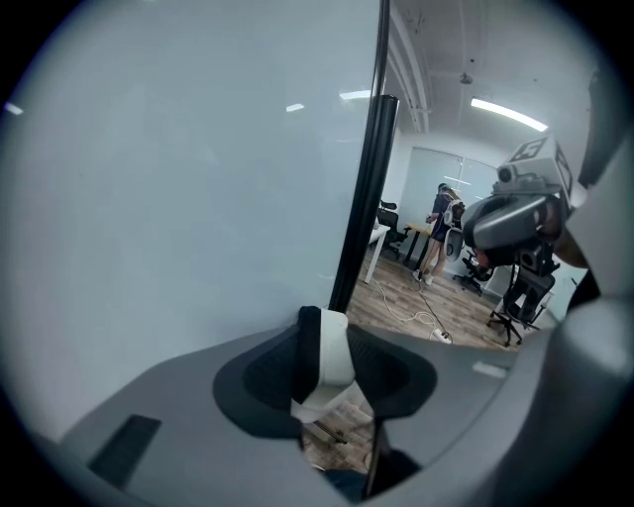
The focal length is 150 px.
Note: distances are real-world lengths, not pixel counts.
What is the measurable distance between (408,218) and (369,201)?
3.411m

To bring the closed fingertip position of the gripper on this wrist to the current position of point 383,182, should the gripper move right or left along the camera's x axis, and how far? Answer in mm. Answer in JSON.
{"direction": "right", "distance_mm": 59}

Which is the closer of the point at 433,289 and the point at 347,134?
the point at 347,134

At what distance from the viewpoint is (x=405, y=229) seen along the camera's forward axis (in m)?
2.674

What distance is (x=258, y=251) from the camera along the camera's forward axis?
70mm

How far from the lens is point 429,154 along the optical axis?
2362 mm

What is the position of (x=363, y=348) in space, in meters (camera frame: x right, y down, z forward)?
(0.026, 0.055, 0.076)

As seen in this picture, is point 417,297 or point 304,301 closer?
point 304,301

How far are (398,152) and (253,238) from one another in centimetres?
356.9

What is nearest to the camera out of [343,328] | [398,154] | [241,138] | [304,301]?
[241,138]

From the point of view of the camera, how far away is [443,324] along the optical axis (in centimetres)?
136.2

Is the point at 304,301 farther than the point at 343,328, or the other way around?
the point at 304,301

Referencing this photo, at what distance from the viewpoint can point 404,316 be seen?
4.739 ft

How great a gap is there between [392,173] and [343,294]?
3.238 metres

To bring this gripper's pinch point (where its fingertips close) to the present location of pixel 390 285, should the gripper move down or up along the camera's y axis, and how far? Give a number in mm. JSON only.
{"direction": "down", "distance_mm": 401}

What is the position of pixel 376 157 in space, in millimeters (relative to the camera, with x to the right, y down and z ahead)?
(55, -89, 121)

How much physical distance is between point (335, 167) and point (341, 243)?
7.0 centimetres

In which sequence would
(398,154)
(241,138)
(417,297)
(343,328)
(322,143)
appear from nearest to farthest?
(241,138) → (322,143) → (343,328) → (417,297) → (398,154)

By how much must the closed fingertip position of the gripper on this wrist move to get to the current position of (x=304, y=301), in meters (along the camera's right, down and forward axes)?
(-0.020, -0.010, 0.018)

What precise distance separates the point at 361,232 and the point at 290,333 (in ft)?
0.384

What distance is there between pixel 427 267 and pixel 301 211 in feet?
9.578

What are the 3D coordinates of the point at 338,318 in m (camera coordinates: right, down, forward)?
(0.015, 0.049, 0.106)

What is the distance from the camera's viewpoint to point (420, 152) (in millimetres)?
2451

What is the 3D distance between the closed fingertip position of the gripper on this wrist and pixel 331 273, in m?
0.053

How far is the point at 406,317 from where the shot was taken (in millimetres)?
1429

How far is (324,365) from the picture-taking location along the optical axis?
82 mm

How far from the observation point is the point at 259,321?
0.089m
